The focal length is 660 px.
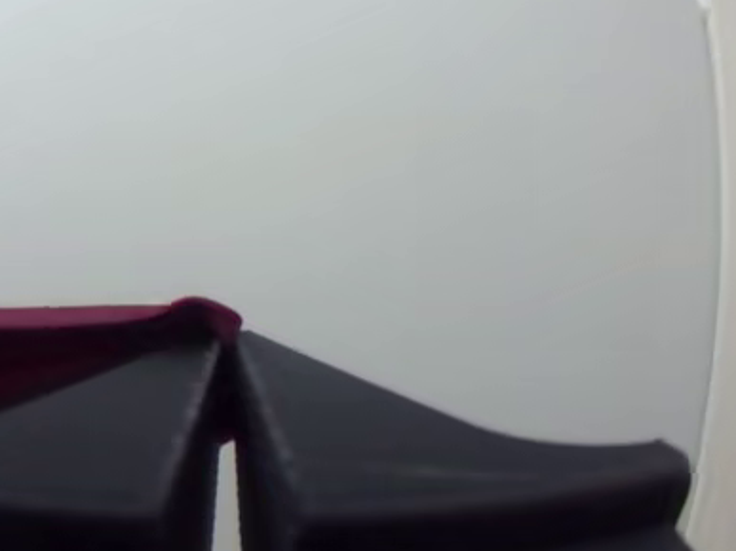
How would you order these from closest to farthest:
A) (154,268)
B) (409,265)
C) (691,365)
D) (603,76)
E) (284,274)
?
(154,268)
(284,274)
(409,265)
(603,76)
(691,365)

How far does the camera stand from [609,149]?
2.248 feet

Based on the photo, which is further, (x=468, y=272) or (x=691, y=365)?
(x=691, y=365)

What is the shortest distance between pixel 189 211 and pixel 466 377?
298 millimetres

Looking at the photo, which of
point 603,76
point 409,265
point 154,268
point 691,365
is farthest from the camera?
point 691,365

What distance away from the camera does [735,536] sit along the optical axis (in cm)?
79.5

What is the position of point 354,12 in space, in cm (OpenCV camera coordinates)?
(-0.7, -23.5, 55.6)

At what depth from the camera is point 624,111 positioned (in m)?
0.698

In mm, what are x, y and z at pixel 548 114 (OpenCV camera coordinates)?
(192, -159, 648)

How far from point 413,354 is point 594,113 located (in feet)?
1.093

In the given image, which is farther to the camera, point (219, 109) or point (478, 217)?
point (478, 217)

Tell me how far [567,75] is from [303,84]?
30.6 cm

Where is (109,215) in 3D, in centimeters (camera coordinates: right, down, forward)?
(-19.6, -4.4, 47.0)

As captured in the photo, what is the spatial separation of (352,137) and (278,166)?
2.86 inches

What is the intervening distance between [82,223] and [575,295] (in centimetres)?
48.3

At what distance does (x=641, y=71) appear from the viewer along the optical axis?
0.715 metres

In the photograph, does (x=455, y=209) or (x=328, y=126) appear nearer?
(x=328, y=126)

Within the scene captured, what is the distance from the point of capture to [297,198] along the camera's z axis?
0.534 metres

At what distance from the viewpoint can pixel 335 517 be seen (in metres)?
0.041

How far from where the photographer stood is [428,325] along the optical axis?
589mm

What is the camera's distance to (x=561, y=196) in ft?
2.147

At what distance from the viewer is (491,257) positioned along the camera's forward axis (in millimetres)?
616

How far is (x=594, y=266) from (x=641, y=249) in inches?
3.24
